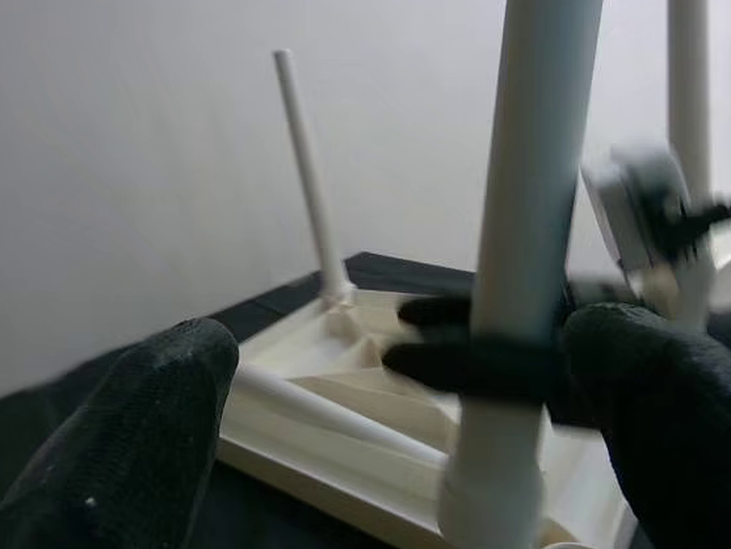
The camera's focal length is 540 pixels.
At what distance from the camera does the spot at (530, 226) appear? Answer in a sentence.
From the viewpoint of this photo, the spot at (530, 226) is 19.5 cm away.
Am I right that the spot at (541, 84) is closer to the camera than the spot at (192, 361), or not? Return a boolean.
False
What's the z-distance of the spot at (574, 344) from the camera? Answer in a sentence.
Judging by eye, the spot at (574, 344) is 9.7 cm from the camera.
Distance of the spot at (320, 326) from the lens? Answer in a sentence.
The spot at (320, 326) sits 68.3 cm from the camera.
